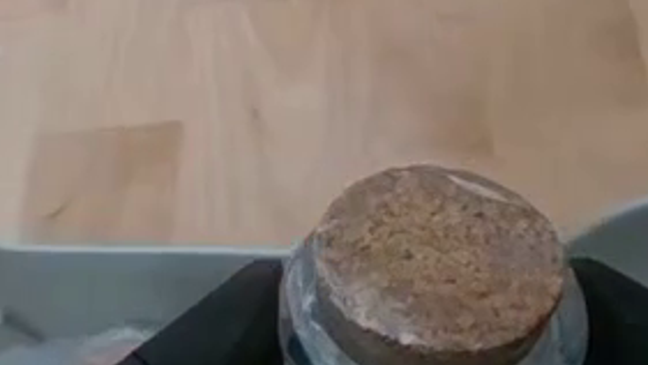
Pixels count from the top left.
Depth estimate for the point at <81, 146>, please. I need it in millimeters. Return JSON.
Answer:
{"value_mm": 235}
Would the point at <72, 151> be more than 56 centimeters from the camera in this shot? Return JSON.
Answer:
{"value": false}
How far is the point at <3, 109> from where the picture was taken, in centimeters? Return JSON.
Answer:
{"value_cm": 24.7}
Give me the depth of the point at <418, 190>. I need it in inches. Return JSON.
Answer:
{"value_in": 3.7}
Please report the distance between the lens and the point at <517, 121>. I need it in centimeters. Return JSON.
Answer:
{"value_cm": 21.3}
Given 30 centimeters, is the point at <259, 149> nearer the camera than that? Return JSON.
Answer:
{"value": true}
